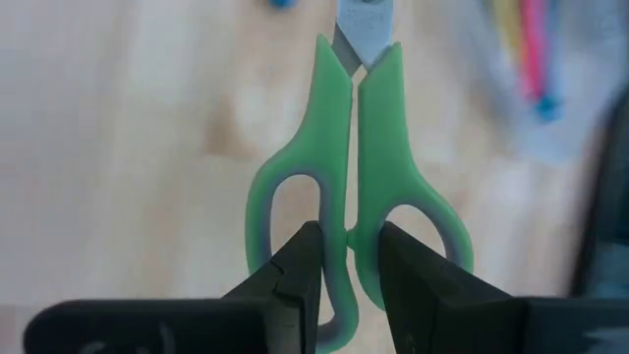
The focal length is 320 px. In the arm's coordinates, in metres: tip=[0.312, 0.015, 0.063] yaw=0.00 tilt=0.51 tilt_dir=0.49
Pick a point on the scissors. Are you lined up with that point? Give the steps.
Scissors: pixel (394, 186)
Going straight down, the gripper lands at: (346, 234)
Gap right in the image ≈ 0.006 m
Gap up in the image ≈ 0.018 m
Image right, in the arm's axes = (cos(yaw), sin(yaw)) = (cos(0.00), sin(0.00)) = (1.000, 0.000)
Image up, in the arm's axes = (-sin(yaw), cos(yaw)) = (0.000, 1.000)
Move = gap right × image right + gap up × image up = 0.006 × (1.000, 0.000) + 0.018 × (0.000, 1.000) = (0.006, 0.018) m
Target = tip + move = (0.312, 0.015) + (0.006, 0.018) = (0.318, 0.033) m
Length of the move = √(0.006² + 0.018²) = 0.019 m
Lined up (within 0.02 m)? 0.019 < 0.02, so yes
